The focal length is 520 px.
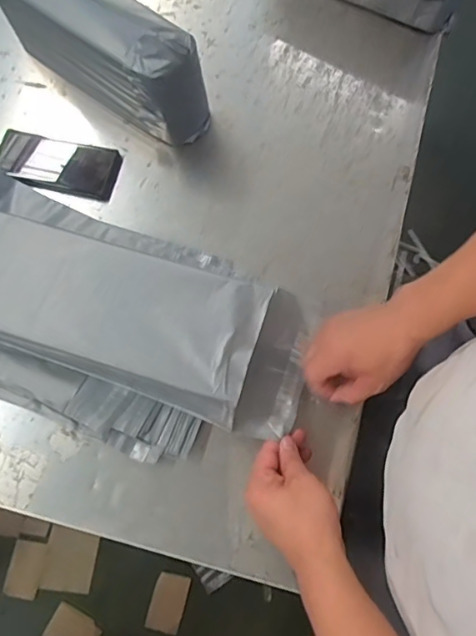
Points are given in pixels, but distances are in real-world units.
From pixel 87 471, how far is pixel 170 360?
0.634 feet

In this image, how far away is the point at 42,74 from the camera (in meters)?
0.800

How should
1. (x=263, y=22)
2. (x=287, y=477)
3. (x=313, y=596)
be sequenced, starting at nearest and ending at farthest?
1. (x=313, y=596)
2. (x=287, y=477)
3. (x=263, y=22)

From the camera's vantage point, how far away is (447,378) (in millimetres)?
404

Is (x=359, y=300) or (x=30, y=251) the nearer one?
(x=30, y=251)

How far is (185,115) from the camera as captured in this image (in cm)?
69.2

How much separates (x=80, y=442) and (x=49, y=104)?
0.506m

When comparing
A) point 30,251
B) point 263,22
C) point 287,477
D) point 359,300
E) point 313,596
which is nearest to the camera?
point 313,596

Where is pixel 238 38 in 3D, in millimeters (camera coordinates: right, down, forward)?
(2, -440, 797)

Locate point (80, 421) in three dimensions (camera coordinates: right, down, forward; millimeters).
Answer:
(-177, 116, 612)

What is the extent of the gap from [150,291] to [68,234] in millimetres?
116

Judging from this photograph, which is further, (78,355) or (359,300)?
(359,300)

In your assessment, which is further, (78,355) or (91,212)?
(91,212)

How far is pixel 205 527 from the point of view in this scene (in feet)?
1.971

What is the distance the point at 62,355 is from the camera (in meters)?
0.569

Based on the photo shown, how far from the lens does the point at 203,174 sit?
2.424 feet

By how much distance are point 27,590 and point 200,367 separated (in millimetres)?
1108

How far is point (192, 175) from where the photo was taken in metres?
0.739

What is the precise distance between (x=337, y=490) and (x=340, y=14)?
2.336 feet

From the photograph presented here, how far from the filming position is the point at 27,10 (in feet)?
2.241

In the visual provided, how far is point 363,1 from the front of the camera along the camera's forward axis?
2.546ft

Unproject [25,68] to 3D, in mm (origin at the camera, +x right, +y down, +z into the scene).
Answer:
(-321, -380, 800)

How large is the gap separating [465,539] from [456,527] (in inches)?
0.47
